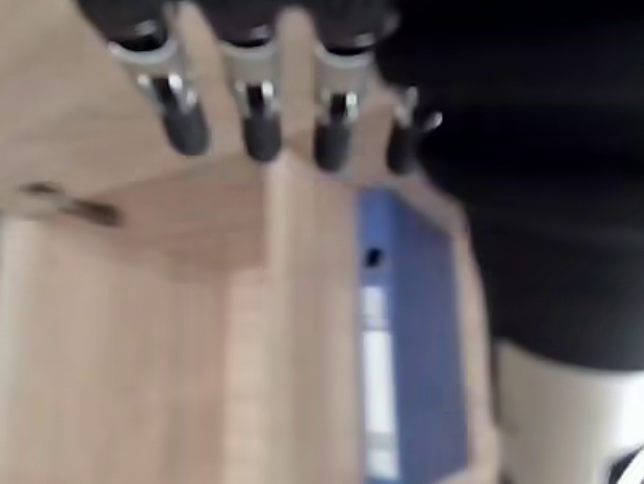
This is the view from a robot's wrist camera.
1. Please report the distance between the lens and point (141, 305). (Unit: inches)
26.7in
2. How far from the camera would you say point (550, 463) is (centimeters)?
11.6cm
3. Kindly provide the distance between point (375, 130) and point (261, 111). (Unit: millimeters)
234mm
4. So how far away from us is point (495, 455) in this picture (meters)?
0.544m
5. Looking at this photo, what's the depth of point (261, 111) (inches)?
5.4in
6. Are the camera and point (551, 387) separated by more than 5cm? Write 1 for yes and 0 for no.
1
